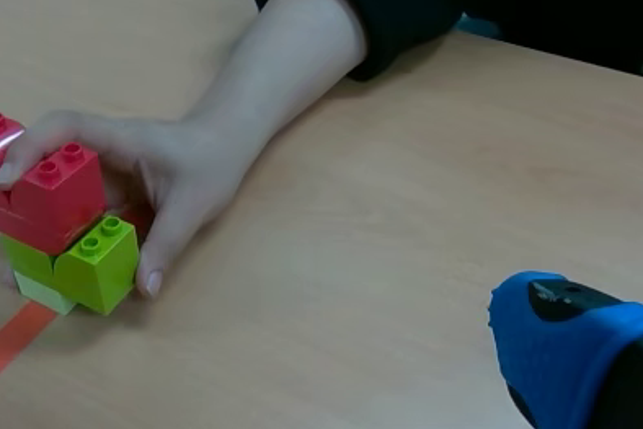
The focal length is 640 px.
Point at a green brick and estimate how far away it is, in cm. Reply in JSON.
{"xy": [97, 266], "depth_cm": 30.8}
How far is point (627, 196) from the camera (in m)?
0.434
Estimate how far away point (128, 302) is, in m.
0.360
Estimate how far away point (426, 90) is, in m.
0.514
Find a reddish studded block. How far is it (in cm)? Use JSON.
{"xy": [54, 204], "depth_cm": 28.9}
